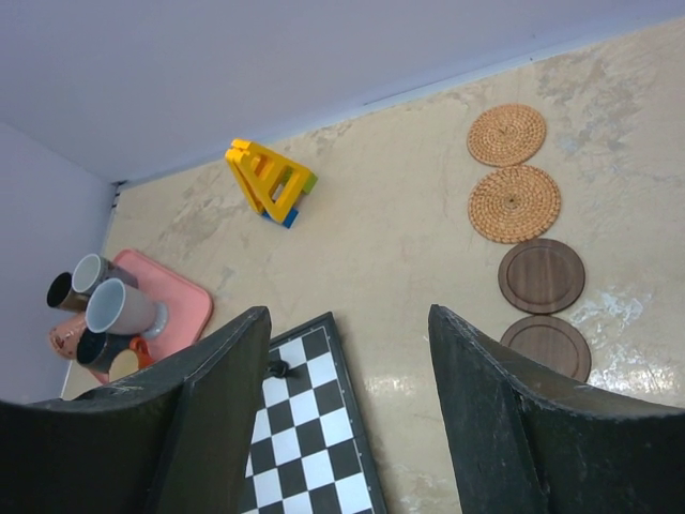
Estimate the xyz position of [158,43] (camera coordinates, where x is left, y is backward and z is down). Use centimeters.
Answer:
(28.9, -62.7, -33.2)

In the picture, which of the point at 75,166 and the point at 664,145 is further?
the point at 75,166

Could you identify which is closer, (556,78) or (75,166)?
(556,78)

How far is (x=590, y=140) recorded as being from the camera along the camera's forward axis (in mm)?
507

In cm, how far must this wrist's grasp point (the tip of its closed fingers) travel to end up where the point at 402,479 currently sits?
38.3

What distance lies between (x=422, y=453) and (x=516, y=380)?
42.6cm

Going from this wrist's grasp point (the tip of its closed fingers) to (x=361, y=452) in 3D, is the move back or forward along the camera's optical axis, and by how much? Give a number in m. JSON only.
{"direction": "forward", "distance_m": 0.320}

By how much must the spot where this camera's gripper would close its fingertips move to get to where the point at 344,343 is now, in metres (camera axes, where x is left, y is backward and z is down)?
(0.008, -0.402, 0.086)

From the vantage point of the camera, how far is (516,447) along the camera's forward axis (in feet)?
0.231

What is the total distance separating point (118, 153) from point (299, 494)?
2.495ft

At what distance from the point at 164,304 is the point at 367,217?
38.8 cm

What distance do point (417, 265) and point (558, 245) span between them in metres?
0.166

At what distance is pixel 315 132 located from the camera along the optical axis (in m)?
0.726

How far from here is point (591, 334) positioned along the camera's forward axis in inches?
16.97

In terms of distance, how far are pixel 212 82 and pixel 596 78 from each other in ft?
1.871

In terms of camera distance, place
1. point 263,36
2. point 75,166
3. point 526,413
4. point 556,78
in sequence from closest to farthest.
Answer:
1. point 526,413
2. point 556,78
3. point 263,36
4. point 75,166

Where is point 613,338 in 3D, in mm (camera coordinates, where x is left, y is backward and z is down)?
(-265, -421, 76)

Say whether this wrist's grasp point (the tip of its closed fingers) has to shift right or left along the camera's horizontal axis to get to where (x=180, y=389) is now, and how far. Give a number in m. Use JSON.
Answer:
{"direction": "left", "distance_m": 0.030}

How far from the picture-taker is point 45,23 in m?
0.605

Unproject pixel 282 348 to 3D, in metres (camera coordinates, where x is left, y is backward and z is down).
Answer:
(0.093, -0.566, 0.114)

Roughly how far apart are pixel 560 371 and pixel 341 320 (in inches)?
10.53

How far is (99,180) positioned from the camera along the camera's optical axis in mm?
956

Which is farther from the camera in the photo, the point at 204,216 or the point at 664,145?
the point at 204,216

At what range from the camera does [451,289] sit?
0.516 meters

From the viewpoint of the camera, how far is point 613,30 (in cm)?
55.1

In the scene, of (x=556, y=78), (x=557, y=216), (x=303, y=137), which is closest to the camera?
(x=557, y=216)

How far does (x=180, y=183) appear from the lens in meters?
0.844
